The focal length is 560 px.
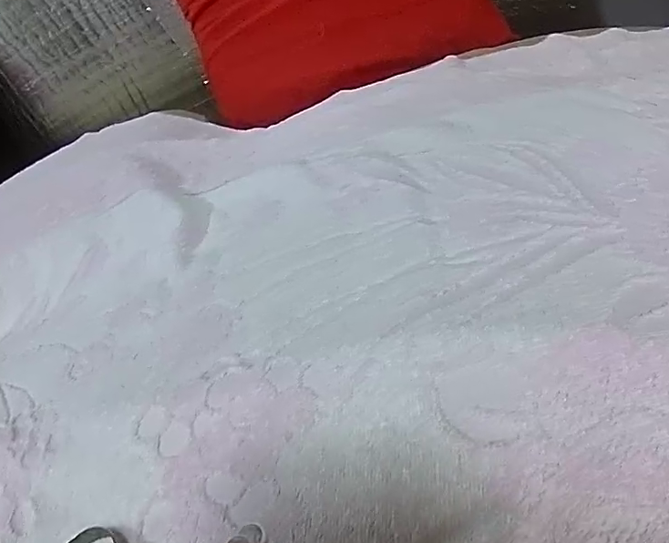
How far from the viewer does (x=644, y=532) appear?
0.14m

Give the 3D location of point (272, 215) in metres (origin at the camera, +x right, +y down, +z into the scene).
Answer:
(-0.042, -0.040, 0.394)

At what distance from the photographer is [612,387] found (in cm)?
18.3

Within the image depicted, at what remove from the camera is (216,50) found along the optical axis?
2.399ft

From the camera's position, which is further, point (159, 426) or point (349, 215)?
point (349, 215)

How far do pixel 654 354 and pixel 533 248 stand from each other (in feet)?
0.28

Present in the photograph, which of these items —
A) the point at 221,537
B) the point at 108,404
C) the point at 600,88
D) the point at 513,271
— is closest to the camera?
the point at 221,537

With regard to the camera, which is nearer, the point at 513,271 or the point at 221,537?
the point at 221,537

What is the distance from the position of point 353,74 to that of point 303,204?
1.157 ft

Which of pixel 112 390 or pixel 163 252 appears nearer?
pixel 112 390

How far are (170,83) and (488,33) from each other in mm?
559

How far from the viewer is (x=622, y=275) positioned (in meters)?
0.23

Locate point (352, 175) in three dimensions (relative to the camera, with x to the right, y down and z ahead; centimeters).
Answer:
(1.4, -6.9, 39.5)

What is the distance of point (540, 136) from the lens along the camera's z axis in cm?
35.0

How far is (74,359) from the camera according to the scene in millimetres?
358

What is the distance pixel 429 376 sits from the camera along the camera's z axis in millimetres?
216

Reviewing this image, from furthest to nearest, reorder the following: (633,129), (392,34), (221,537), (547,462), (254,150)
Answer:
(392,34)
(254,150)
(633,129)
(221,537)
(547,462)

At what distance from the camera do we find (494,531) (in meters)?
0.16

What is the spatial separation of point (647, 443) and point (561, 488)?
0.116ft

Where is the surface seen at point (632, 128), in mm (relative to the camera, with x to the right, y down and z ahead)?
(195, -106, 324)

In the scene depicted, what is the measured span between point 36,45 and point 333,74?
0.58 m

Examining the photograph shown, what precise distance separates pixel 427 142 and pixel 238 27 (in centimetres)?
44.7

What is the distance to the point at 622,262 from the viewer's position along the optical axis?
0.755ft
